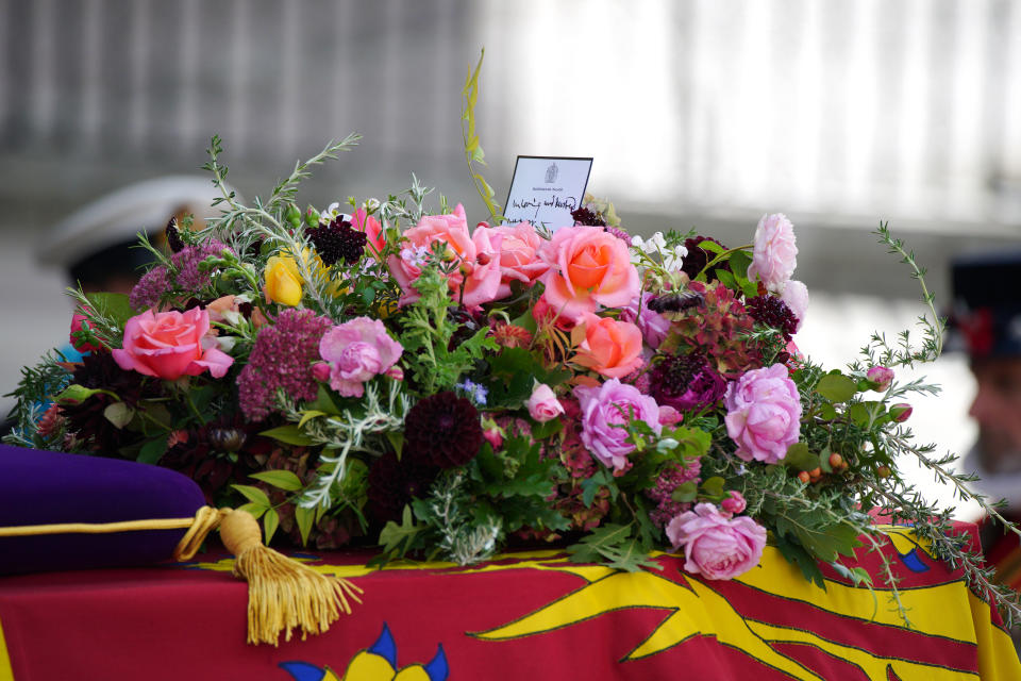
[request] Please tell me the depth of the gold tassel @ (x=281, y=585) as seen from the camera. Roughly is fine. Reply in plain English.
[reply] That's 40 inches.
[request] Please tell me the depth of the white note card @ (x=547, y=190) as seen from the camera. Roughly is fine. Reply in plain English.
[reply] That's 54 inches.
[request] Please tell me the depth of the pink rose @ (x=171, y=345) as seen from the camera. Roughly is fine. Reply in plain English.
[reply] That's 45 inches.
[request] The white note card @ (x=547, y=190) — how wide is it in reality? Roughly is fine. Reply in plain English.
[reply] The white note card @ (x=547, y=190): about 3 inches.
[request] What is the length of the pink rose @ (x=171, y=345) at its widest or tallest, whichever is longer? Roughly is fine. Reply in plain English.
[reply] Roughly 4 inches at its longest.
